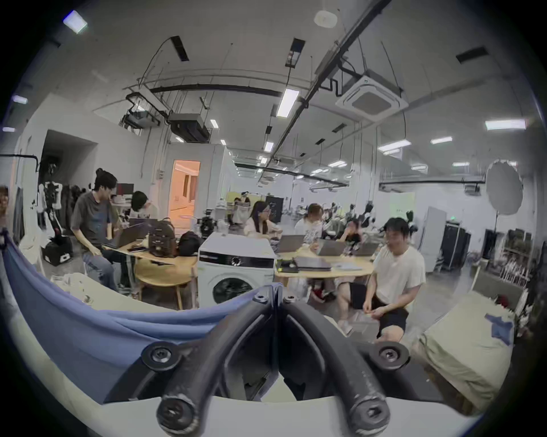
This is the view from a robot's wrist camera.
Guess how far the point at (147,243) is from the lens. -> about 39.5 in
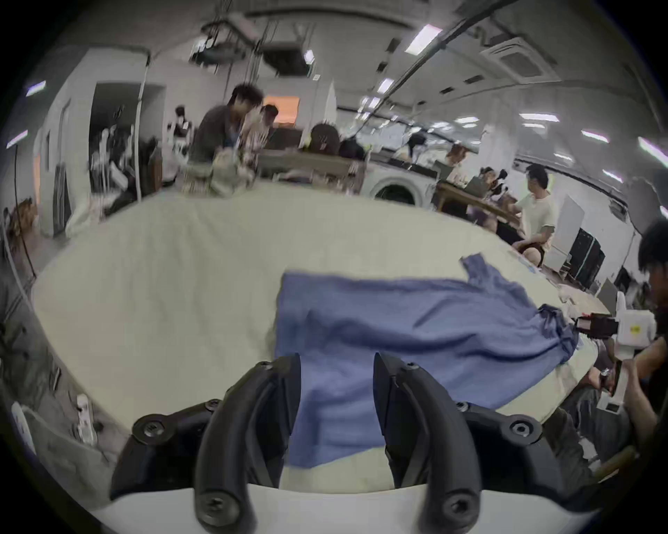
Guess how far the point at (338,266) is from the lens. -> about 14.6 in
